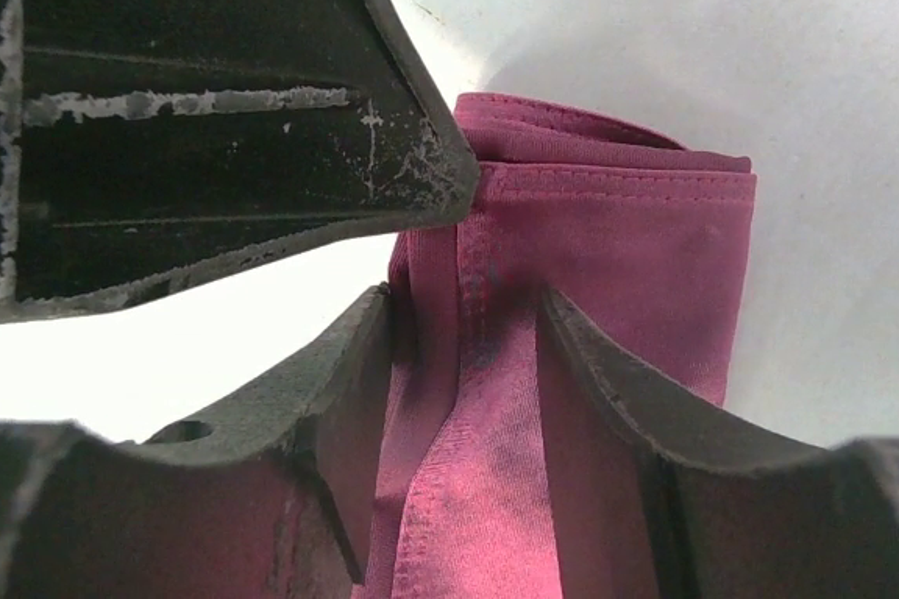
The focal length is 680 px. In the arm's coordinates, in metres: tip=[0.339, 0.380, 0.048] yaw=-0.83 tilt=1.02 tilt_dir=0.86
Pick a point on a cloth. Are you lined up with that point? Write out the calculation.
Cloth: at (612, 212)
Going straight down, the gripper lands at: (462, 301)
Gap right in the image ≈ 0.033 m
Gap up in the image ≈ 0.018 m
Image right, in the arm's axes = (cos(yaw), sin(yaw)) = (cos(-0.83), sin(-0.83)) = (0.675, -0.738)
Image up, in the arm's axes = (-sin(yaw), cos(yaw)) = (0.738, 0.675)
Move = gap right * image right + gap up * image up = 0.033 * (0.675, -0.738) + 0.018 * (0.738, 0.675) = (0.036, -0.012) m
Goal = tip + move = (0.339, 0.380) + (0.036, -0.012) = (0.375, 0.368) m
Distance to move = sqrt(0.036^2 + (-0.012)^2) = 0.038 m
Lined up (within 0.02 m)? 0.038 >= 0.02, so no
